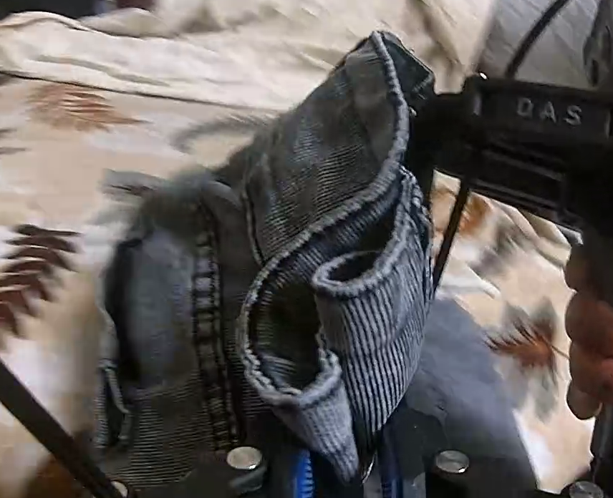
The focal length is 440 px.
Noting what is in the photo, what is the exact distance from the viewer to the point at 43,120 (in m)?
0.418

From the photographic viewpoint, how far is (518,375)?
361mm

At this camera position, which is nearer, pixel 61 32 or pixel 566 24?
pixel 61 32

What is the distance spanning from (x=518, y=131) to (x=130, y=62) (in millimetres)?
581

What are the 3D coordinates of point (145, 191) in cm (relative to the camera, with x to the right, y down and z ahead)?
(-15.3, -5.4, 39.3)

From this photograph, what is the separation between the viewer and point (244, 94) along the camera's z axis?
586 millimetres

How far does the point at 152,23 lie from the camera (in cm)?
56.9

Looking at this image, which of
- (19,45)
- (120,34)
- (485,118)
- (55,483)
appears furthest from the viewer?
(120,34)

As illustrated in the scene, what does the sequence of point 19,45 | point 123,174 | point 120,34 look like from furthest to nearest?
point 120,34
point 19,45
point 123,174

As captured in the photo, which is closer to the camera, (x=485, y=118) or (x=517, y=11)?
(x=485, y=118)

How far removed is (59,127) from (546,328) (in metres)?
0.579

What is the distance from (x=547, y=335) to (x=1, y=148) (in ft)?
1.990

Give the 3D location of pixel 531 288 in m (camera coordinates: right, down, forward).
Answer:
(0.259, 0.045, 0.460)

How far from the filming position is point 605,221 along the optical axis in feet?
0.407

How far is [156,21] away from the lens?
568mm

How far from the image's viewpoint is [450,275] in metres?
0.415

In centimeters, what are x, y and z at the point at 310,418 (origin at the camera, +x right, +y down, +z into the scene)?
(0.0, 3.5, 8.6)

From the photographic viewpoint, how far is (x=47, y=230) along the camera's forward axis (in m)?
0.311

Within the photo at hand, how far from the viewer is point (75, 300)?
0.902 feet

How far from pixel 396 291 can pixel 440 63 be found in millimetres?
757

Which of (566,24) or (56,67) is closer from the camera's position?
(56,67)

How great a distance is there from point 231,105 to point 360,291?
1.760ft

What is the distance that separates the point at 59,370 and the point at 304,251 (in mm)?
213
